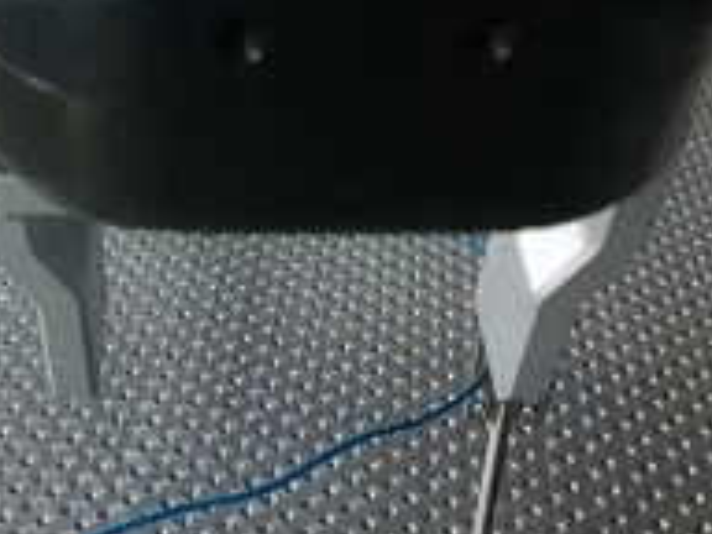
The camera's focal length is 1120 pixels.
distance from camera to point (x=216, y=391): 63.1 cm
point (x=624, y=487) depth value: 58.7 cm
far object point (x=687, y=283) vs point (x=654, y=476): point (x=687, y=283)
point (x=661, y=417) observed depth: 63.5 cm
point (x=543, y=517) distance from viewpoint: 56.5 cm
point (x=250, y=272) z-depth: 72.9 cm
